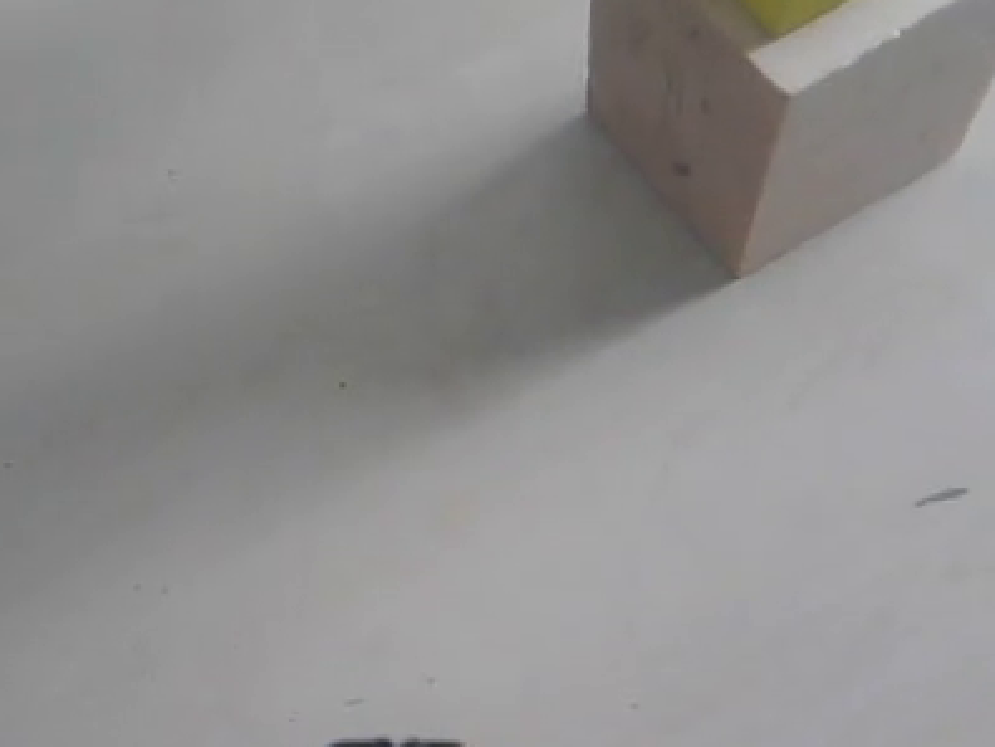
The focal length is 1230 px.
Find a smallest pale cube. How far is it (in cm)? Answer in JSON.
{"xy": [765, 134], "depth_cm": 30.7}
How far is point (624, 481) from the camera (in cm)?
33.9
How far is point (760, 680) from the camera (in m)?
0.313
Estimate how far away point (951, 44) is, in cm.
31.2
